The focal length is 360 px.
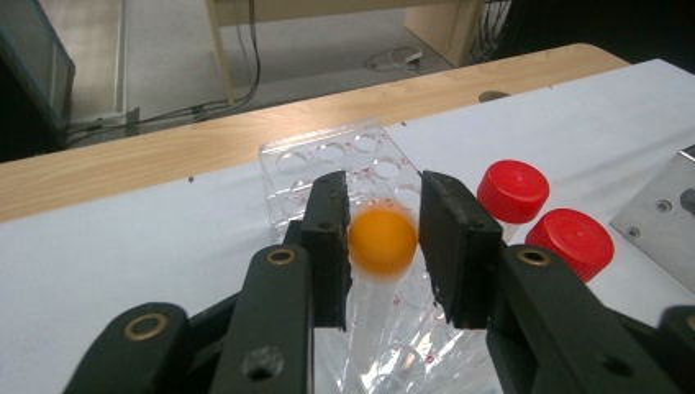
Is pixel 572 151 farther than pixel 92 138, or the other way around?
pixel 92 138

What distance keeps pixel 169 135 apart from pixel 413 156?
0.240 m

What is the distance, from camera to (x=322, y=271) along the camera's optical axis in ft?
0.255

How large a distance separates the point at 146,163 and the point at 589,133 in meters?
0.426

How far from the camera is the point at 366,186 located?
0.191 metres

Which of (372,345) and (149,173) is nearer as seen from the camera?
(372,345)

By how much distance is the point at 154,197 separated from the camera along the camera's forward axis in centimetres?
27.0

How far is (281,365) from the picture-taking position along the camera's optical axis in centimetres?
4.7

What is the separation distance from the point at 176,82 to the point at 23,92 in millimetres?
680

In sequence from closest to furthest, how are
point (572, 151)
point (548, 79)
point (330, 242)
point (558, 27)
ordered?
1. point (330, 242)
2. point (572, 151)
3. point (548, 79)
4. point (558, 27)

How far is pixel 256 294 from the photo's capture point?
0.060 meters

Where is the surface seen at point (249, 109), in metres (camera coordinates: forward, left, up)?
(1.505, 0.405, 0.368)

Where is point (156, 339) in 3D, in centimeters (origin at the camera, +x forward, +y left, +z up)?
(5.3, 2.9, -2.2)

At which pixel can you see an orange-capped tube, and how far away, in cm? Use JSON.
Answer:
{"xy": [381, 240], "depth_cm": 9.0}

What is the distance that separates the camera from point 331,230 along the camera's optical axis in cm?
7.7

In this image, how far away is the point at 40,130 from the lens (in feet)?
3.598

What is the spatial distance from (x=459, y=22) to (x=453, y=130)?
1.644m

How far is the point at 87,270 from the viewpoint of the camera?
226 millimetres

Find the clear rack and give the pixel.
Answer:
(328, 155)
